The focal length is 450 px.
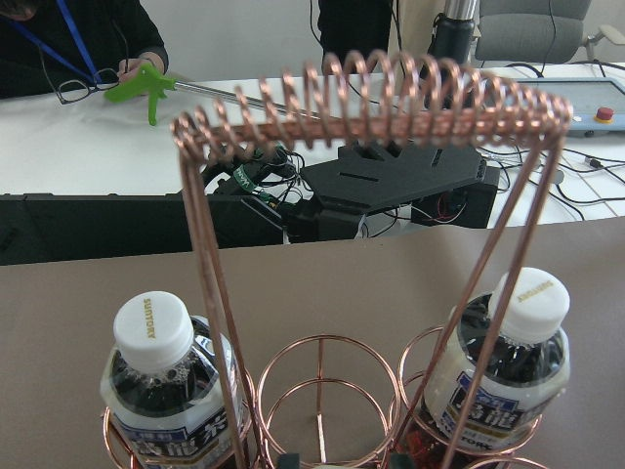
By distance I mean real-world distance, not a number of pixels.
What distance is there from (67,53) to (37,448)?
3.107 ft

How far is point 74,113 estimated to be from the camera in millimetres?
981

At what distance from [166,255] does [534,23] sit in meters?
1.91

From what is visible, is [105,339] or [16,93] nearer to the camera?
[105,339]

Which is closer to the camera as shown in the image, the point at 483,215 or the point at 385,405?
the point at 385,405

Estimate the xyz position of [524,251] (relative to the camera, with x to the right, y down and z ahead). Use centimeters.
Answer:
(6.4, 0.4, 13.7)

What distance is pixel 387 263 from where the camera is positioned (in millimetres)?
509

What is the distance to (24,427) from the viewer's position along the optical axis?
37.1 cm

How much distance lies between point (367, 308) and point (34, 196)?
0.40 meters

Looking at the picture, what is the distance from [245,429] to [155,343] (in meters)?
0.11

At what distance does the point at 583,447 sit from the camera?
0.36 meters

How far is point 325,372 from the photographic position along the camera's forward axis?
41.5 centimetres

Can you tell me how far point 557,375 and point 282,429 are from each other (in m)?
0.23

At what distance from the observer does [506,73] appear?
110.4 centimetres

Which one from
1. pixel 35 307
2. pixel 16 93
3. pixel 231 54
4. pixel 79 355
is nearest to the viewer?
pixel 79 355

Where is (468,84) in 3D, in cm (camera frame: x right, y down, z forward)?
(3.5, -3.4, 10.2)

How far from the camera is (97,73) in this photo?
1.04 metres

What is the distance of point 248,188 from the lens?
0.66 m

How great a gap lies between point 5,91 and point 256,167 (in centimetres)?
74.3

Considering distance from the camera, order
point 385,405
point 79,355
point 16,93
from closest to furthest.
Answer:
point 385,405 → point 79,355 → point 16,93

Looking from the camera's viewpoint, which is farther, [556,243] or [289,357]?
[556,243]

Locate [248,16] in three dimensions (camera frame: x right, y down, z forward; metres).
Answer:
(-0.303, -1.039, 2.136)

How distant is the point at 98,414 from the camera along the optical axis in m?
0.38
